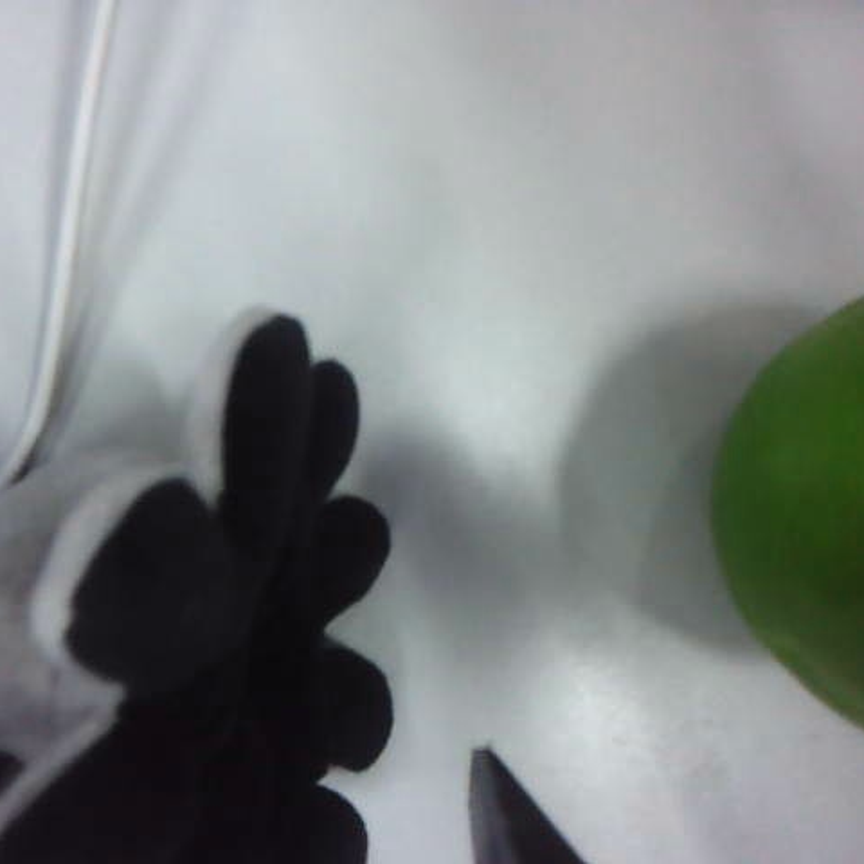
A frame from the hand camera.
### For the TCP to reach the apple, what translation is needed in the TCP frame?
right by 7.8 centimetres, up by 1.6 centimetres and forward by 3.8 centimetres

